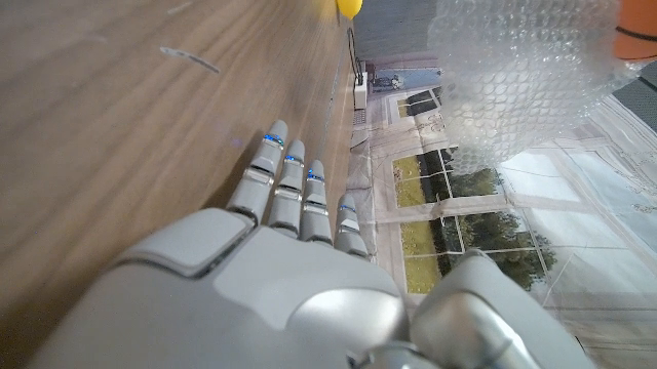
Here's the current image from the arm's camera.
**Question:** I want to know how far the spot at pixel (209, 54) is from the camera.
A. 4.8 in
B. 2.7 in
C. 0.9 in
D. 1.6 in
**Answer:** A

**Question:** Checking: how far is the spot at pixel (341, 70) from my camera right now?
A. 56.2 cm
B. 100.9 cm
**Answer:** A

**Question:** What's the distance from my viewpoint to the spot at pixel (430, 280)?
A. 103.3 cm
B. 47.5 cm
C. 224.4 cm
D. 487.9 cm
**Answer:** B

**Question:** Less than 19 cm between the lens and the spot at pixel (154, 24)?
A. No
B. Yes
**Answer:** B

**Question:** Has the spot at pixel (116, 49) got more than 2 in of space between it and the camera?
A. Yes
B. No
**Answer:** A

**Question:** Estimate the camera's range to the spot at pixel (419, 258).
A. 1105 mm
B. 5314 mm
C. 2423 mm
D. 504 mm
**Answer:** D

